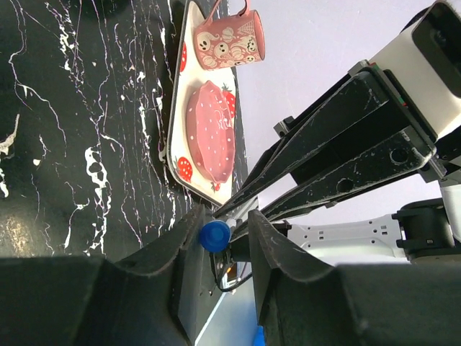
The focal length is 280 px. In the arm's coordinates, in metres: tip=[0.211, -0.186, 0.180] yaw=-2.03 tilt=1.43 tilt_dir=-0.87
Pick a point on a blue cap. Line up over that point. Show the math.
Blue cap: at (215, 233)
Where the gripper would land: (7, 220)
Error right in the image ≈ -0.025 m (as if seen from straight overhead; perspective puts the point's pixel right of the landing spot)
Error up in the image ≈ -0.013 m
Image right, in the arm's axes = (cos(yaw), sin(yaw)) = (cos(-2.03), sin(-2.03)) = (-0.443, -0.896)
Image up, in the arm's axes = (-sin(yaw), cos(yaw)) = (0.896, -0.443)
Move = error right × image right + error up × image up = -0.025 × (-0.443, -0.896) + (-0.013) × (0.896, -0.443) = (-0.001, 0.028) m
Goal = tip + move = (0.211, -0.186) + (-0.001, 0.028) = (0.210, -0.158) m
Distance to move = √((-0.001)² + 0.028²) = 0.028 m
Lined up before the move (within 0.02 m)? 0.028 ≥ 0.02, so no
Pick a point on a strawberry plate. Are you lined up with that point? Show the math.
Strawberry plate: at (209, 124)
Where the gripper would land: (7, 220)
Error right in the image ≈ 0.314 m
Error up in the image ≈ 0.220 m
Image right, in the arm's axes = (cos(yaw), sin(yaw)) = (cos(-2.03), sin(-2.03)) = (-0.443, -0.896)
Image up, in the arm's axes = (-sin(yaw), cos(yaw)) = (0.896, -0.443)
Move = error right × image right + error up × image up = 0.314 × (-0.443, -0.896) + 0.220 × (0.896, -0.443) = (0.058, -0.379) m
Goal = tip + move = (0.211, -0.186) + (0.058, -0.379) = (0.269, -0.565) m
Distance to move = √(0.058² + (-0.379)²) = 0.383 m
Lined up (within 0.02 m)? 0.383 ≥ 0.02, so no
